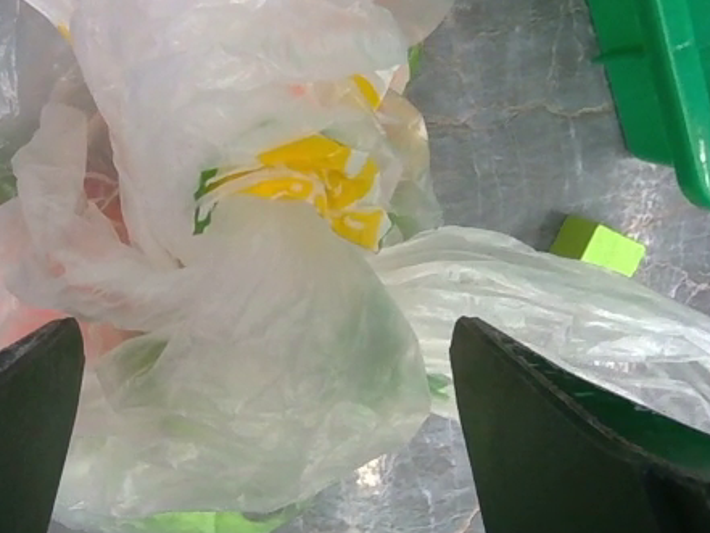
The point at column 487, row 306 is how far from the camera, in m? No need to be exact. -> 0.19 m.
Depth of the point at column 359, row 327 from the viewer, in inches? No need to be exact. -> 6 in.
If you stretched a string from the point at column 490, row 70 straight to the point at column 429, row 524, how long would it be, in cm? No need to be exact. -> 20 cm.
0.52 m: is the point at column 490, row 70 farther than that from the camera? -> No.
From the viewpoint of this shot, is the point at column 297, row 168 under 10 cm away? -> No.
